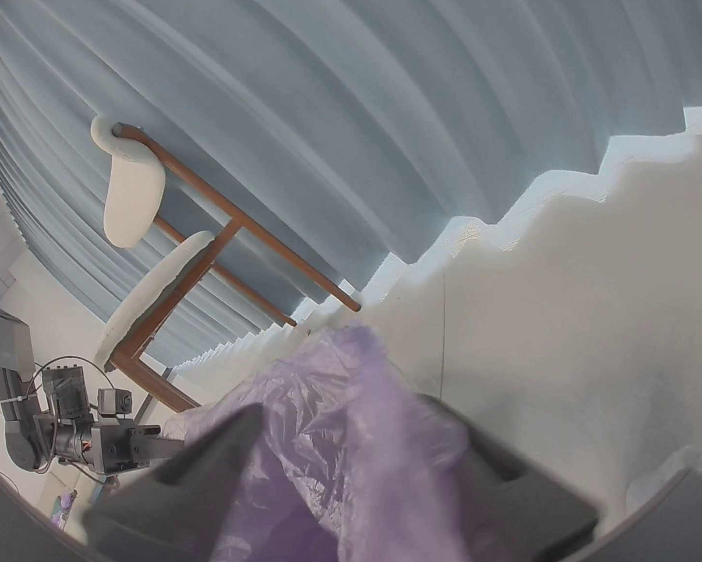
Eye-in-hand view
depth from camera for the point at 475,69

33.2 cm

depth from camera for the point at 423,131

40.7 cm

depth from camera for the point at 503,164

42.3 cm

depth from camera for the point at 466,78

33.3 cm

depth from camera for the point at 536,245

38.5 cm

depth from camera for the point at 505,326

35.4 cm

